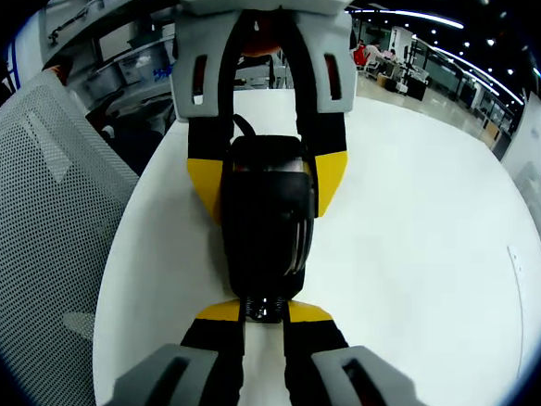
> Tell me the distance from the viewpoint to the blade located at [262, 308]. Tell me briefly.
Maybe 10 centimetres.
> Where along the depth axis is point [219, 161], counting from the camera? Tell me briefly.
10 centimetres, roughly.
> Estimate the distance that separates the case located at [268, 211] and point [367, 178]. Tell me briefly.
I get 17 centimetres.
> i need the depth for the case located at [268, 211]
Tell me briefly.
Looks like 9 centimetres.
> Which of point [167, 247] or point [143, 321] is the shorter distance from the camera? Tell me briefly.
Point [143, 321], I think.
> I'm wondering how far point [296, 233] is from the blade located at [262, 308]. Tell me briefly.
About 5 centimetres.
